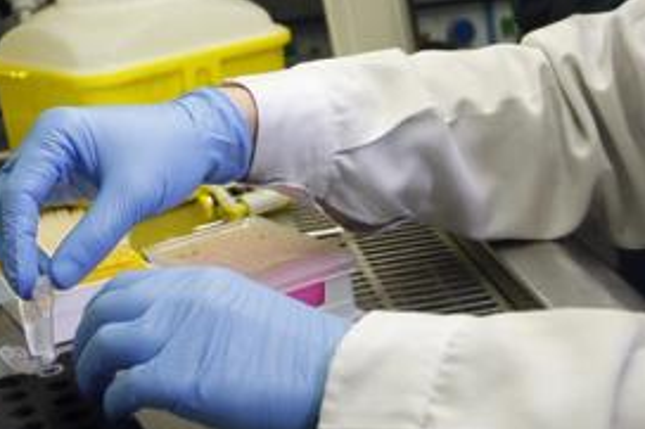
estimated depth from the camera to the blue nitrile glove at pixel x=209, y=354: 792 mm
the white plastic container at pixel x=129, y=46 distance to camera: 1236 mm
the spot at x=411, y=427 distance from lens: 740 mm
